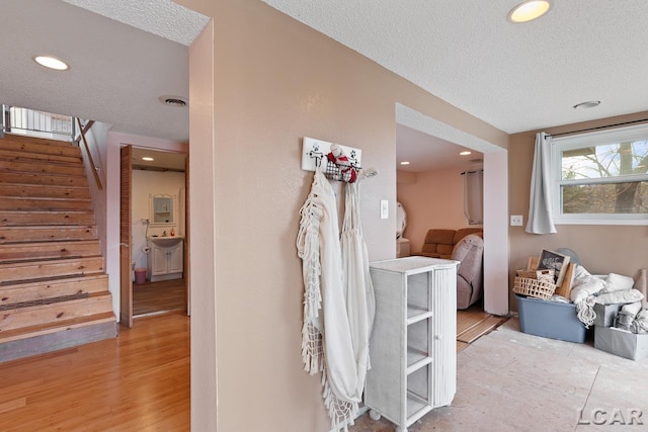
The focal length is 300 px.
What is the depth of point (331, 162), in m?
1.53
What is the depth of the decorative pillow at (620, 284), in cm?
275.0
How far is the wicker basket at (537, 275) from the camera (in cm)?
295.6
